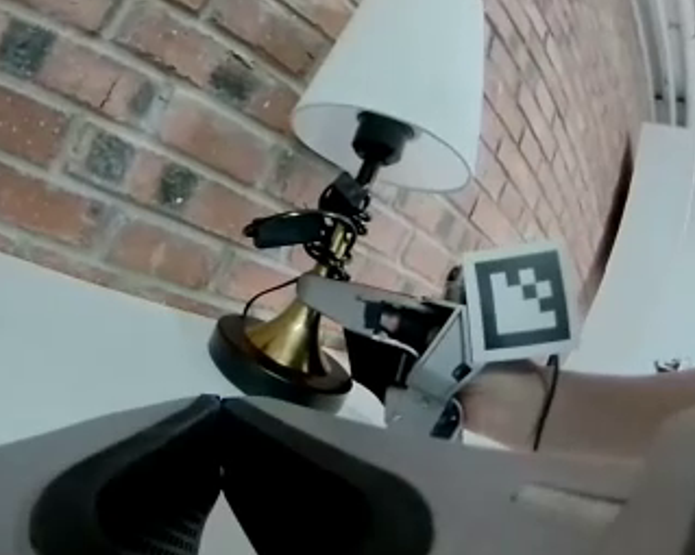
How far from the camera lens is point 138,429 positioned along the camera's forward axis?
72 millimetres

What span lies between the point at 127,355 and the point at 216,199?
0.163 meters

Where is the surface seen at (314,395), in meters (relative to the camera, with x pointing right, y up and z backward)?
(-0.022, -0.093, -0.258)

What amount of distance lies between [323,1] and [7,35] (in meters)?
0.296

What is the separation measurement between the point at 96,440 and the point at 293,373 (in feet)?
0.665

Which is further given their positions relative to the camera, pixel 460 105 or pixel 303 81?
pixel 303 81

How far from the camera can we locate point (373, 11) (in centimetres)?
23.0

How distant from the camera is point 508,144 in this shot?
1.879 ft

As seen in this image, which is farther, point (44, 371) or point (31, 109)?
point (31, 109)

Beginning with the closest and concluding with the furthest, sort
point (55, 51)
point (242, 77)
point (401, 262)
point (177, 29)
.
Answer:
1. point (55, 51)
2. point (177, 29)
3. point (242, 77)
4. point (401, 262)

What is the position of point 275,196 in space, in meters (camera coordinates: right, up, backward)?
(-0.069, 0.081, -0.320)

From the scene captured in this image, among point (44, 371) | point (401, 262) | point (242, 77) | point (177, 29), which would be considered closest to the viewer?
point (44, 371)

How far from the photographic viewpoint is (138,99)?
0.203 meters

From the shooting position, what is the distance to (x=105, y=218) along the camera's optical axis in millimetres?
221

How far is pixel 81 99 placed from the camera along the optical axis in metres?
0.173

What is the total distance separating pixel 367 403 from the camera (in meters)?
0.348

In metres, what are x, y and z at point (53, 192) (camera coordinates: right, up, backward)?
(-0.229, 0.066, -0.184)

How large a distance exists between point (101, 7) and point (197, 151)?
0.489 ft

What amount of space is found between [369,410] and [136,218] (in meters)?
0.291

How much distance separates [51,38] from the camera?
138 mm

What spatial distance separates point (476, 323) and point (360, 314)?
7.6 cm

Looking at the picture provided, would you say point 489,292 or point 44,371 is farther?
point 489,292

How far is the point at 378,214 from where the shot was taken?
42.0 cm
